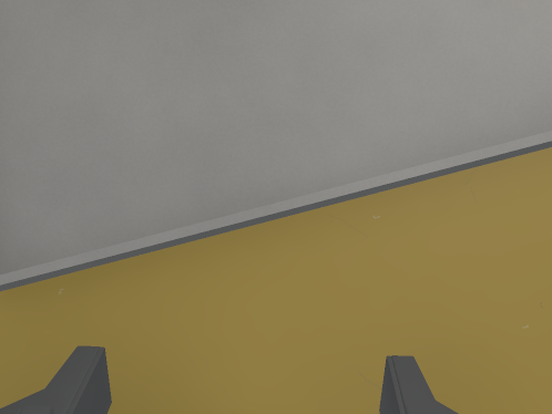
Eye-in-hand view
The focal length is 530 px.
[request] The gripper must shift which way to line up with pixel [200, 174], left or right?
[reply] left
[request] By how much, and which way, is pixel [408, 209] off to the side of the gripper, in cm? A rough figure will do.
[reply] right 5
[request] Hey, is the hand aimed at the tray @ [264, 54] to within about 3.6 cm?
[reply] no
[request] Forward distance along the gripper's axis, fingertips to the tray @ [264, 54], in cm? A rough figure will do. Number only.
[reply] 7
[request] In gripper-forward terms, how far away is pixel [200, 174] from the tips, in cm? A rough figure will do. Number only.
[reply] 4
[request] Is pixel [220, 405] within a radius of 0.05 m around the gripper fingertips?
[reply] yes
